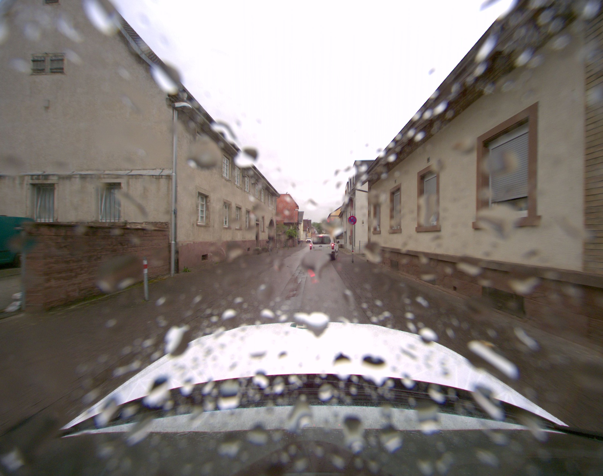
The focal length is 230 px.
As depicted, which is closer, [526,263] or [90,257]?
[526,263]

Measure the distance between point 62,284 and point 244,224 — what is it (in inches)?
489

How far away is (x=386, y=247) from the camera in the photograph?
10819 mm

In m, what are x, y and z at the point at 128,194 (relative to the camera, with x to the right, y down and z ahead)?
(-6.78, -1.59, 8.63)

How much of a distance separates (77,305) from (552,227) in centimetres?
901

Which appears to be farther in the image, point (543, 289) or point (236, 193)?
point (236, 193)

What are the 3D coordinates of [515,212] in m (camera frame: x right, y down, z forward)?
(4.09, -0.46, 4.40)

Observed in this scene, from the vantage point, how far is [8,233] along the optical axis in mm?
7467

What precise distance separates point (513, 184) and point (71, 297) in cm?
928

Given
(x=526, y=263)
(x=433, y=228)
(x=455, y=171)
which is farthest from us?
(x=433, y=228)

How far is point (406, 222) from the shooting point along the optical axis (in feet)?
29.3

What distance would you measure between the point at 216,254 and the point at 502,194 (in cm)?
1183

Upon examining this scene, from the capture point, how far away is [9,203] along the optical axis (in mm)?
8943

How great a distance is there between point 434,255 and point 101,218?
12.1m

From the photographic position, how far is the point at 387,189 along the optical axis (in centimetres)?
1115

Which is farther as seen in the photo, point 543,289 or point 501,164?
point 501,164

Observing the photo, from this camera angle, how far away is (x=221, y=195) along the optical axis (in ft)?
42.7

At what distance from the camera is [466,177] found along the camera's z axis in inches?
216

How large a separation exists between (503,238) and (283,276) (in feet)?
22.2

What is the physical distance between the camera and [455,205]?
19.4 feet

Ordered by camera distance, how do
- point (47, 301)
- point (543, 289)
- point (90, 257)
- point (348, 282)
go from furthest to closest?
point (348, 282) > point (90, 257) > point (47, 301) > point (543, 289)

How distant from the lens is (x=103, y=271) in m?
5.54

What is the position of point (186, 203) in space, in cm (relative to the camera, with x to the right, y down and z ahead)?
(-506, -141, 957)
